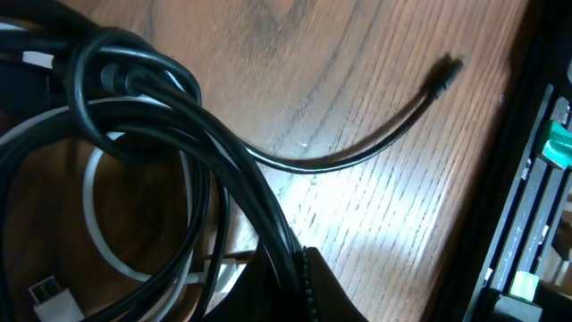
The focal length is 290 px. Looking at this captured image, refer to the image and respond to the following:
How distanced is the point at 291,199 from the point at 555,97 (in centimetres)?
17.9

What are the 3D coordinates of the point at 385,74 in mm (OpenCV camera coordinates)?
(51, -46, 153)

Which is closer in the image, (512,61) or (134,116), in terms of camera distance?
(134,116)

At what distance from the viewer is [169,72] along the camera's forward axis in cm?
9.9

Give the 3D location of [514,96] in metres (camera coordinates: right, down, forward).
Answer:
(0.150, -0.043, 0.191)

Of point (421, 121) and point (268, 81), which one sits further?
point (421, 121)

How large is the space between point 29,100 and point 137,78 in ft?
0.13

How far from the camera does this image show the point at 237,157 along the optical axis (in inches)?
3.44

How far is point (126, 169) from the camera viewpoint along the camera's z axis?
0.364 feet

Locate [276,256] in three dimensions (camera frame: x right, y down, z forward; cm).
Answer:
(-0.3, 2.7, 8.1)

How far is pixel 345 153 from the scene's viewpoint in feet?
0.48

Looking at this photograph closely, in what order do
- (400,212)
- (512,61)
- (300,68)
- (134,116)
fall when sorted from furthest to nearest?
(512,61)
(400,212)
(300,68)
(134,116)

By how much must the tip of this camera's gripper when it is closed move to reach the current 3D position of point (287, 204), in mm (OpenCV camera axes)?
(0, -13, 42)

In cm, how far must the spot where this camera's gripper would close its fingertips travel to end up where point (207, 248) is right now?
4.5

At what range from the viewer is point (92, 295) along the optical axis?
0.11 meters

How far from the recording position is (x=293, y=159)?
0.449ft

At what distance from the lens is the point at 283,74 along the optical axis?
132 millimetres

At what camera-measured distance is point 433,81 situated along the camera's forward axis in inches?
6.52

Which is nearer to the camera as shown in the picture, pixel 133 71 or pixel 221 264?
pixel 133 71

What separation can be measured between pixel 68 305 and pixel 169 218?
0.04 meters

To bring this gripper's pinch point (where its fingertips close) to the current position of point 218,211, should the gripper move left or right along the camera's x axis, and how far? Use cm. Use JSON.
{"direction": "left", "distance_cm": 2.9}

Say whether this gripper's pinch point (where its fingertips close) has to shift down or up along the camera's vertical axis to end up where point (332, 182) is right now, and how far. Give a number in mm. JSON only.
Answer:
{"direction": "up", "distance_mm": 23}

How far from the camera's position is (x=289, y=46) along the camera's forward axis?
131mm

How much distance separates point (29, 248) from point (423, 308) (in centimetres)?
20.0

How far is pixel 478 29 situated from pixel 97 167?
216 mm

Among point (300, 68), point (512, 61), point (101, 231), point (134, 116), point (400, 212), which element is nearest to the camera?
point (134, 116)

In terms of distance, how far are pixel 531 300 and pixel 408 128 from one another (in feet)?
0.47
